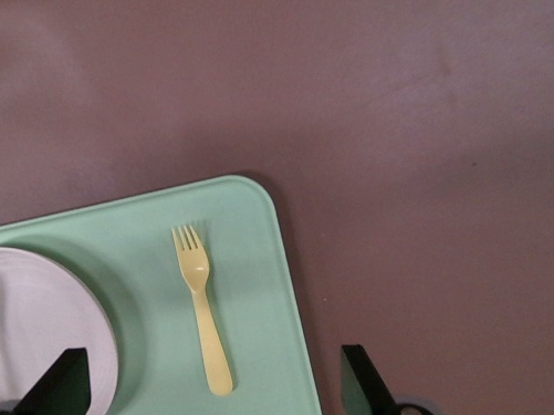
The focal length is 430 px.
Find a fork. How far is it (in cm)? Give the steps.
Pixel: (192, 258)
Edges: (185, 226), (225, 394)
Size in pixels = √((225 − 185)² + (394 − 226)²) = 173 px
True size ≈ 15.4 cm
Depth = focal length × true size / size in pixels = 430 × 15.4 / 173 = 38.3 cm
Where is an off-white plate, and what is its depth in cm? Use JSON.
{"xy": [45, 313], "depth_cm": 39.4}
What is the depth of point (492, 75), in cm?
30.3
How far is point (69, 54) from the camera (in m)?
0.352
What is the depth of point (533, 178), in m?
0.310
